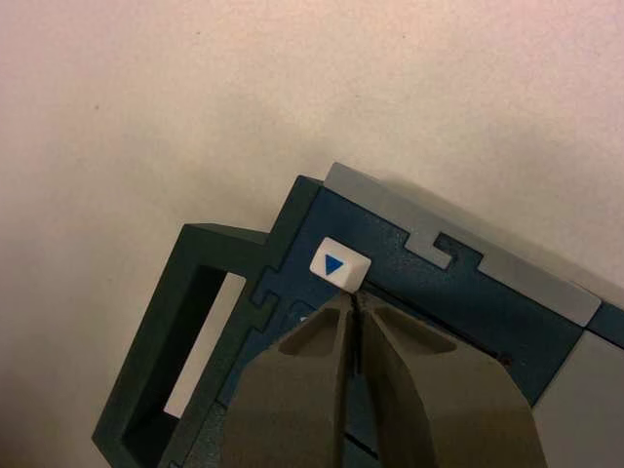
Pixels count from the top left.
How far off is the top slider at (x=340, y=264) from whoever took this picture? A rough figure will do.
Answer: 144mm.
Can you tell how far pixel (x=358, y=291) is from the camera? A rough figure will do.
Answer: 145mm.
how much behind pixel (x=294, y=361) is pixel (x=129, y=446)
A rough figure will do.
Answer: 106mm.
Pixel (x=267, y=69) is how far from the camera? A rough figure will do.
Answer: 253mm.
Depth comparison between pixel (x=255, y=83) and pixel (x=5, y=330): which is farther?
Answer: Pixel (x=5, y=330).
